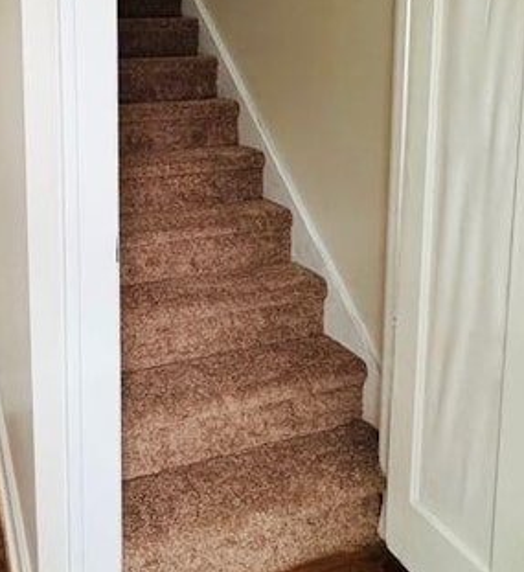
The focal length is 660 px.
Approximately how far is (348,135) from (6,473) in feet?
4.92

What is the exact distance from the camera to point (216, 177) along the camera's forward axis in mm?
2547

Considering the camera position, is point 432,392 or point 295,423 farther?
point 295,423

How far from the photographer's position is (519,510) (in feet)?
4.91

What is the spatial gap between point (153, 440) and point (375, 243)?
89 cm

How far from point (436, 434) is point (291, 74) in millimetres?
1341

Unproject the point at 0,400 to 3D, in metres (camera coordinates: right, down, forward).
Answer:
(-0.91, 0.39, 2.27)

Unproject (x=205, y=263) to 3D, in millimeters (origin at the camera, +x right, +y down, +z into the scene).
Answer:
(-212, -88, 2386)

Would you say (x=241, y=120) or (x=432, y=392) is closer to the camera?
(x=432, y=392)

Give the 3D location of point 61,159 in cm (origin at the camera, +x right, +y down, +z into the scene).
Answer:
(-39, -25, 122)

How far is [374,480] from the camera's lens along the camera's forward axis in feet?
6.72

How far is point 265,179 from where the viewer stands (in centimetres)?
262

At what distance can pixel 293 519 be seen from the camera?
1918 millimetres

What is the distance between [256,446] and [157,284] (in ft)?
2.03

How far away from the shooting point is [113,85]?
123 centimetres

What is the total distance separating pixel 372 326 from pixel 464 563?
721 millimetres

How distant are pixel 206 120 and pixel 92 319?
1.55 metres

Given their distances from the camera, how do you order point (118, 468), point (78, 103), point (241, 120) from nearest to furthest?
1. point (78, 103)
2. point (118, 468)
3. point (241, 120)

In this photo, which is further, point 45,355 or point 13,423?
point 13,423

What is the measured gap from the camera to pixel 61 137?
121 cm

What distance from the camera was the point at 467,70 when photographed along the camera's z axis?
144 centimetres

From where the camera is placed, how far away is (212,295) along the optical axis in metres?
2.28

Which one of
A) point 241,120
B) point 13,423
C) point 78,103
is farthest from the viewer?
point 241,120
